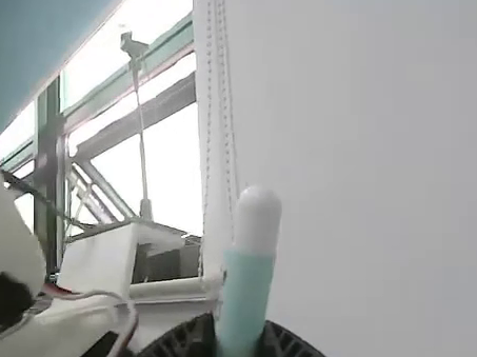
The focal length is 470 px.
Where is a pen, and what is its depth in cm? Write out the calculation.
Location: (238, 296)
Opposite edges: (214, 333), (258, 340)
Size in the image = √((258 − 214)² + (340 − 333)²) = 45 px
True size ≈ 1.1 cm
Distance = focal length × true size ÷ size in the image = 470 × 1.1 ÷ 45 = 11.5 cm
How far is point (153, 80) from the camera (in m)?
1.33
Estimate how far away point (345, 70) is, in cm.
53.7
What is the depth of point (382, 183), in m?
0.49
